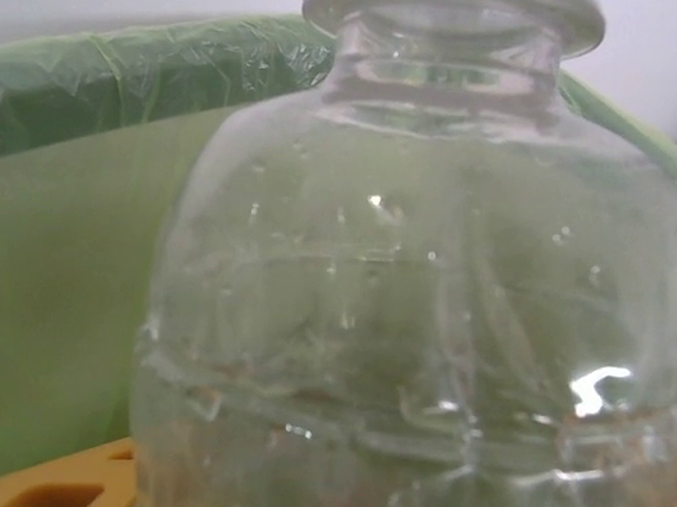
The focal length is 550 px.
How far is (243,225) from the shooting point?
8.0 cm

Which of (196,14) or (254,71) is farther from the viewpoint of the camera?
(196,14)

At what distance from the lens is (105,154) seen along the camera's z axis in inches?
6.19

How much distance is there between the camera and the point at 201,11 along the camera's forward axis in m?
0.302

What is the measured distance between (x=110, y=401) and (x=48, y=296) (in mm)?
88

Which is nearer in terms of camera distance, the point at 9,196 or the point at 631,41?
the point at 9,196

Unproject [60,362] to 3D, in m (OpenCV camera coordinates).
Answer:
(-0.105, 0.041, 0.213)

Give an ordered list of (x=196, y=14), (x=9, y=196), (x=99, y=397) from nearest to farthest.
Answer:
(x=9, y=196)
(x=99, y=397)
(x=196, y=14)

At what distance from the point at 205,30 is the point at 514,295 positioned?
131 millimetres

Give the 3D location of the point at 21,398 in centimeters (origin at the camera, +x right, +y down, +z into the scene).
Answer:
(-11.5, 5.3, 20.5)

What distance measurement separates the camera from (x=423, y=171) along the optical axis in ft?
0.254

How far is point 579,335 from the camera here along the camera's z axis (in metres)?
0.065

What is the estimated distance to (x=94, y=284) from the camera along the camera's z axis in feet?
0.631

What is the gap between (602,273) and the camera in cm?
7.0

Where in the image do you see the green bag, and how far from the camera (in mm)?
(56, 247), 169 mm

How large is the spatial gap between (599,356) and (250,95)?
0.451 feet

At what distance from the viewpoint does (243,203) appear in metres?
0.082
